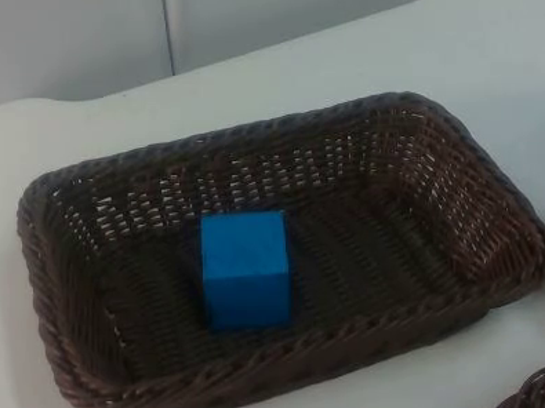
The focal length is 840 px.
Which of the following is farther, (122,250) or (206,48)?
(206,48)

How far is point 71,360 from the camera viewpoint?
16.95 inches

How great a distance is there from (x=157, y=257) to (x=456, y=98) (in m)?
0.300

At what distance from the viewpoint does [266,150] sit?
1.881 feet

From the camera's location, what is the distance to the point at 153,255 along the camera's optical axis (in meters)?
0.562

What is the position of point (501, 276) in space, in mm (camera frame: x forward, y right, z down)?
(513, 141, 44)

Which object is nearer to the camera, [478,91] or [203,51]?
[478,91]

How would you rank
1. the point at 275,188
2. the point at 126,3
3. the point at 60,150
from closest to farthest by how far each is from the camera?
the point at 275,188 < the point at 60,150 < the point at 126,3

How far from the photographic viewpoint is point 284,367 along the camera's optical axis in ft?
1.463

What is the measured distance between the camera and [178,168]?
1.830 ft

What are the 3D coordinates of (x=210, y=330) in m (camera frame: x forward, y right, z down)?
(0.515, -0.038, 0.077)

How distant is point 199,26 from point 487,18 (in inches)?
10.61

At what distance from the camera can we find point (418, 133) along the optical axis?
0.590 metres

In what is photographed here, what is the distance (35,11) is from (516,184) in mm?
391

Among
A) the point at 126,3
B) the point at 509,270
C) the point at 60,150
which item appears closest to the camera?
the point at 509,270

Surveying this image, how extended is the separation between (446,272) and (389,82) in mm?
233

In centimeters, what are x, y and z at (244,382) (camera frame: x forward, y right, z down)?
(43.7, -1.4, 9.3)

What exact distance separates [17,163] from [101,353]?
237mm

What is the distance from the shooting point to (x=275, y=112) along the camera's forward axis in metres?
0.698

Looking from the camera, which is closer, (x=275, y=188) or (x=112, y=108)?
(x=275, y=188)

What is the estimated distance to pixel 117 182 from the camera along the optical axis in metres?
0.548

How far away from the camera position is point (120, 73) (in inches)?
29.53

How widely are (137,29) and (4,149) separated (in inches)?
6.04
